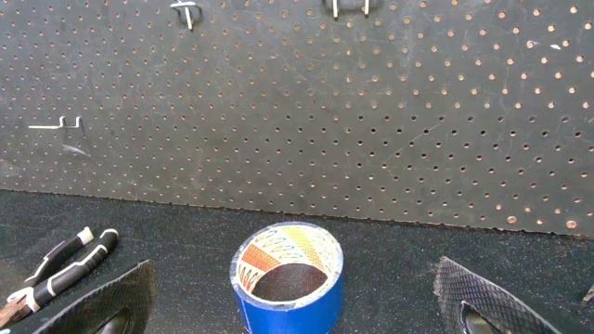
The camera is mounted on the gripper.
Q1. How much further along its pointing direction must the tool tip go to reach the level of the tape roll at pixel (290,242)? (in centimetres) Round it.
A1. It's 14 centimetres.

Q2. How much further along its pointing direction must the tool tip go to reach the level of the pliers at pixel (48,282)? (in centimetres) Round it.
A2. It's 12 centimetres.

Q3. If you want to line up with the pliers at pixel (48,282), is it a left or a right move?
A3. Left!

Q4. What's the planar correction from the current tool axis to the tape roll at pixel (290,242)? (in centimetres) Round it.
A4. The gripper should go 1 centimetre left and 12 centimetres down.

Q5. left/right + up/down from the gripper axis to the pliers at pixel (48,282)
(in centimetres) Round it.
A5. To line the gripper up with the pliers at pixel (48,282) in its own frame, it should move 24 centimetres left and 15 centimetres down.

